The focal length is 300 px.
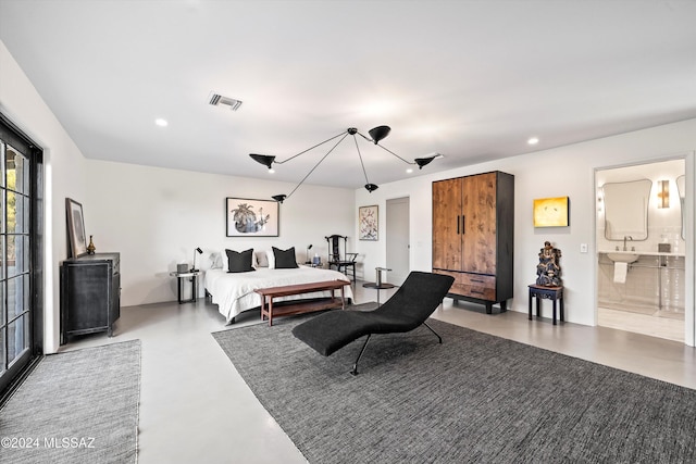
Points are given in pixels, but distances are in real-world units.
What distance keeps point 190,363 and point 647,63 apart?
461 cm

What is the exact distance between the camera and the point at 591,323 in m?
4.19

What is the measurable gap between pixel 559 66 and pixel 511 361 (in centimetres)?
262

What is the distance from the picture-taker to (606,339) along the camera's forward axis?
3633mm

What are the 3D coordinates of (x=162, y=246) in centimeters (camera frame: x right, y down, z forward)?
(-345, 26, 566)

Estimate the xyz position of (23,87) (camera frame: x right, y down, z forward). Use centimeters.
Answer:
(-252, -112, 236)

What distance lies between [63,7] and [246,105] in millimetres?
1420

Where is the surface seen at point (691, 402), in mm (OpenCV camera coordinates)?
(2546, 1267, 2254)

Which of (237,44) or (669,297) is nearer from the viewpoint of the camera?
(237,44)

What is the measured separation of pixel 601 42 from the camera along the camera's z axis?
2016mm

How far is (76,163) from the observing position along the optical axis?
172 inches

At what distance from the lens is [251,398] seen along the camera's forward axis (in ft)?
7.79

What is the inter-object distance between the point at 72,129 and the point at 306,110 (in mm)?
2947

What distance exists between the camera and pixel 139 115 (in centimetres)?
321

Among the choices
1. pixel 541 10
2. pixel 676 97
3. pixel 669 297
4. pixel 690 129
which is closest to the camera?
pixel 541 10

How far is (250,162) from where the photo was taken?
528 cm

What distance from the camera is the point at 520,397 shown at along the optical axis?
7.69 ft

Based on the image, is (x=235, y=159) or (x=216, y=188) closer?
(x=235, y=159)

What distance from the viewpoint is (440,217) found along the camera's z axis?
17.8 ft

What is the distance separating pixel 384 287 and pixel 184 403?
9.47ft

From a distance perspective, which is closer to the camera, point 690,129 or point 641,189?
point 690,129

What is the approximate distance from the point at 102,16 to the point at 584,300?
578 centimetres

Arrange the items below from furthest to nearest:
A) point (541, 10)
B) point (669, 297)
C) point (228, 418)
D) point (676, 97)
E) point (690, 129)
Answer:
point (669, 297)
point (690, 129)
point (676, 97)
point (228, 418)
point (541, 10)
